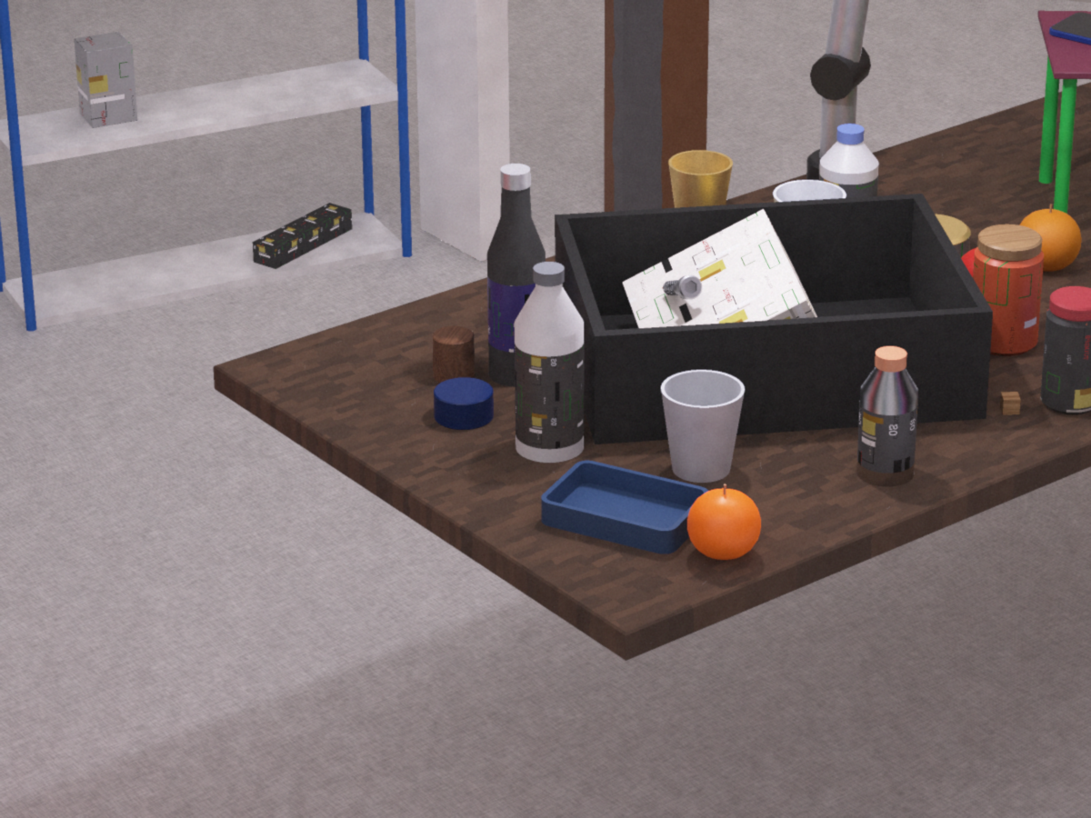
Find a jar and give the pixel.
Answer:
[1011, 284]

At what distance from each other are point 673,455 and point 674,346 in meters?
0.111

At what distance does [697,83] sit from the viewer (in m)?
5.243

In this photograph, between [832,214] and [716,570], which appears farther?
[832,214]

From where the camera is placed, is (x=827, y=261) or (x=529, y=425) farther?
(x=827, y=261)

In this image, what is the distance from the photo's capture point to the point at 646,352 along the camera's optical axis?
312.1 cm

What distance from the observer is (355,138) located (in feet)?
18.733

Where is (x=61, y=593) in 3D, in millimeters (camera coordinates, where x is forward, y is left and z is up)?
(4278, 654, -249)

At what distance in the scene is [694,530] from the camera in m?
2.931

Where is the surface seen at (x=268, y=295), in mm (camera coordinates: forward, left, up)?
(5117, 447, 183)

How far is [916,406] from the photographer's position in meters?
3.059

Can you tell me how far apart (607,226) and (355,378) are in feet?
1.046

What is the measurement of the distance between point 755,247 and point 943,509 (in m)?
0.389

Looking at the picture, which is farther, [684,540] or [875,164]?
[875,164]

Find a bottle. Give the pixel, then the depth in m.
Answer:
(510,270), 3.215 m

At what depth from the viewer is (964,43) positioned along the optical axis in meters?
6.124

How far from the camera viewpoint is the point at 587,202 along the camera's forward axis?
544.7 centimetres

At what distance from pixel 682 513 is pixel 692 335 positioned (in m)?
0.196

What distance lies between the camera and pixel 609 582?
2.918 metres
